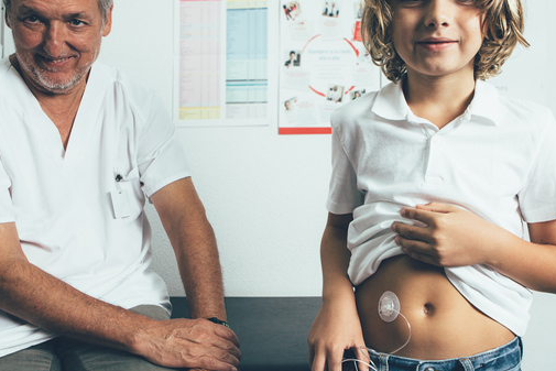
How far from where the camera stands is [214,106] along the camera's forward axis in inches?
63.6

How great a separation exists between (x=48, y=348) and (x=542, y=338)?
1523mm

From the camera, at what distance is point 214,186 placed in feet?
5.42

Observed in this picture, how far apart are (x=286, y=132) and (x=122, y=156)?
641 mm

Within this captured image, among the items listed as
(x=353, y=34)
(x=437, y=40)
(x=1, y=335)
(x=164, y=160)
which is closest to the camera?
(x=437, y=40)

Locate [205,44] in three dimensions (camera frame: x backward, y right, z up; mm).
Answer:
(-1602, -253, 493)

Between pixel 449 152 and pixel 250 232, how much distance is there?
3.34ft

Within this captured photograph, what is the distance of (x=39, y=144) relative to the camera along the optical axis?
3.34ft

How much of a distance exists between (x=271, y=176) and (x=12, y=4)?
2.99 feet

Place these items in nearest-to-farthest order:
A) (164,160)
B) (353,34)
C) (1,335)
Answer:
(1,335)
(164,160)
(353,34)

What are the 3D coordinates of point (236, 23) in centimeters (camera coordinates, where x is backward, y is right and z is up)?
(-159, -14, 56)

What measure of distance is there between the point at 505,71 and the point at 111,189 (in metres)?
1.32

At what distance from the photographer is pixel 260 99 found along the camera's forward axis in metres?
1.61

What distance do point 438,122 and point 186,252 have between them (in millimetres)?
673

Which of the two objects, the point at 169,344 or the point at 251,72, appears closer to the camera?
the point at 169,344

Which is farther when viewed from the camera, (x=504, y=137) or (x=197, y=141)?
(x=197, y=141)

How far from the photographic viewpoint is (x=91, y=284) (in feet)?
3.40

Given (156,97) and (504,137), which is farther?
(156,97)

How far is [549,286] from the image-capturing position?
28.5 inches

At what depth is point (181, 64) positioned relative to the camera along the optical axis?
1.61 meters

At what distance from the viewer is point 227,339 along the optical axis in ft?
3.33

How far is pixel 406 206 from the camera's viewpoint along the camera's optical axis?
75 centimetres

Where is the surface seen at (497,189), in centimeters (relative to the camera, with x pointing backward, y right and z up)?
(-73, 35, -1)
